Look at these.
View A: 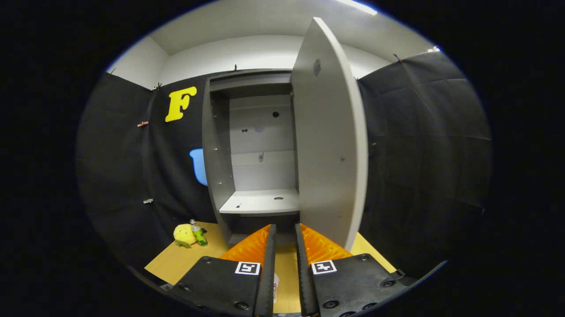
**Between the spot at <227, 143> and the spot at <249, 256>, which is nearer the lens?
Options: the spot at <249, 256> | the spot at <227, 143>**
the spot at <249, 256>

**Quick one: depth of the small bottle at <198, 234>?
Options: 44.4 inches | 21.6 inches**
21.6 inches

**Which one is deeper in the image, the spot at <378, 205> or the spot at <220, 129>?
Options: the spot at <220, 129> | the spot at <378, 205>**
the spot at <378, 205>

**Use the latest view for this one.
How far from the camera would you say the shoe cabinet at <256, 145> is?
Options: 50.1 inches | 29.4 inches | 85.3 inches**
29.4 inches

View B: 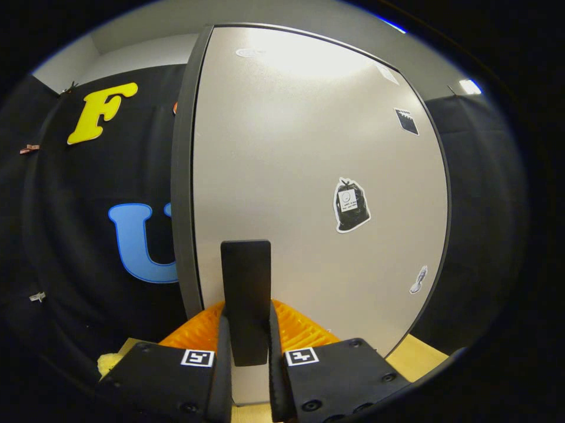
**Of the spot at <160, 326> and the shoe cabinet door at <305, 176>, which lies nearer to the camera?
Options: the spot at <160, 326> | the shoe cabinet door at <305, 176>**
the shoe cabinet door at <305, 176>

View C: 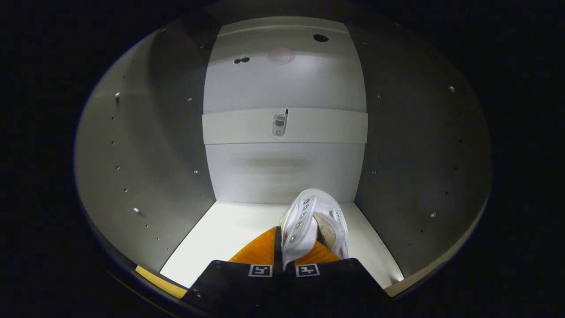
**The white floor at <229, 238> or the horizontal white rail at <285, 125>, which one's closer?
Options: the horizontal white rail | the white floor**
the white floor

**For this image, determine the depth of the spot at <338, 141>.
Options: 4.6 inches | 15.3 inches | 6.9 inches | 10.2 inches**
10.2 inches

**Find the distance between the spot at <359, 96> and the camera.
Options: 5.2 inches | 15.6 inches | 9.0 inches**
9.0 inches

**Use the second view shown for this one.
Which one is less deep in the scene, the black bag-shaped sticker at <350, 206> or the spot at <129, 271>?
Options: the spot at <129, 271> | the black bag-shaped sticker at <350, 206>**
the black bag-shaped sticker at <350, 206>

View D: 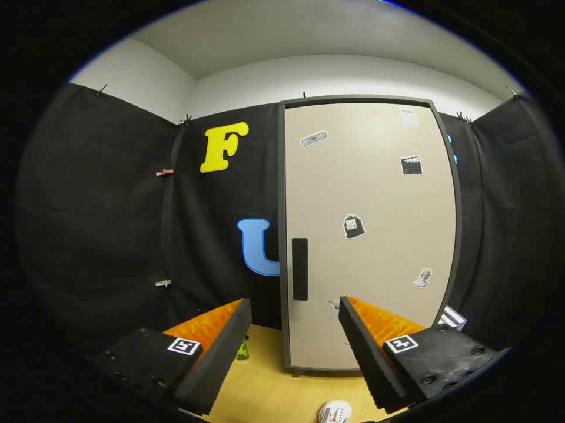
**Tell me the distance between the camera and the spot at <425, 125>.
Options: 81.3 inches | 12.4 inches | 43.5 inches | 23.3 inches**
12.4 inches

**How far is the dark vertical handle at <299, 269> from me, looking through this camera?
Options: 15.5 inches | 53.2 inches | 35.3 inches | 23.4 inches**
15.5 inches

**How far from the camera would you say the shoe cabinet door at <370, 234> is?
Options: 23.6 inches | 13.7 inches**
13.7 inches

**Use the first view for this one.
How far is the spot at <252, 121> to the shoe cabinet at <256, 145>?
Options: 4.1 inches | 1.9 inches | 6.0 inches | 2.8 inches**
6.0 inches

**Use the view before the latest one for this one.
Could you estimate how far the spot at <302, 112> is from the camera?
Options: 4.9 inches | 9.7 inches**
9.7 inches

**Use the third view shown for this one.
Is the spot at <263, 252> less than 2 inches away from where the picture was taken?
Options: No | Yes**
No

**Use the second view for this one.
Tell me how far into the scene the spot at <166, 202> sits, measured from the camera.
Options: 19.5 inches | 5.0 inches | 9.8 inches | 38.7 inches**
19.5 inches

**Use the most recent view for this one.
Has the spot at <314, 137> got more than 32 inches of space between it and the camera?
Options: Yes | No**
No

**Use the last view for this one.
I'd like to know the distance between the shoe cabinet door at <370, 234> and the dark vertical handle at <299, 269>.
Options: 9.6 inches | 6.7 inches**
6.7 inches

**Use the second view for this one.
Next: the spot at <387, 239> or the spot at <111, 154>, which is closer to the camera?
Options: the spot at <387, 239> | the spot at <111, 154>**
the spot at <387, 239>

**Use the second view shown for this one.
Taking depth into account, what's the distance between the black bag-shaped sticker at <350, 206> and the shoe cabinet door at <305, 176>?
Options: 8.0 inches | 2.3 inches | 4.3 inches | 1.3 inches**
2.3 inches

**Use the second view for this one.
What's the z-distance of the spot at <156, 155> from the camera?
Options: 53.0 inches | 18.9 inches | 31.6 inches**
18.9 inches

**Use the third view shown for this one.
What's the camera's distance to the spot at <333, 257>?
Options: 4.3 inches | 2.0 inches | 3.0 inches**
3.0 inches

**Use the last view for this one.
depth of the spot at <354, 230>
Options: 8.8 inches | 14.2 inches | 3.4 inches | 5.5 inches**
14.2 inches

